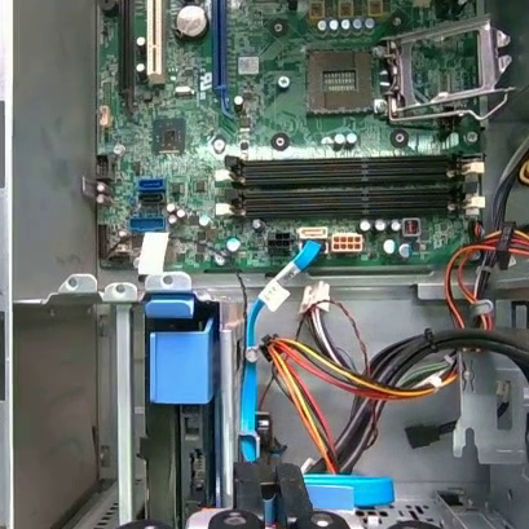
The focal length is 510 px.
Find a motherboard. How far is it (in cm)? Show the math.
Pixel: (283, 109)
Edge pixels: (98, 121), (480, 121)
Size in the image = 480 − 98 = 382 px
Physical size ≈ 24.1 cm
Depth = focal length × physical size ÷ size in the image = 510 × 24.1 ÷ 382 = 32.2 cm
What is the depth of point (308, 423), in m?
0.260
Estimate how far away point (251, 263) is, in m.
0.325
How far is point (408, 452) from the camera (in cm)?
33.0
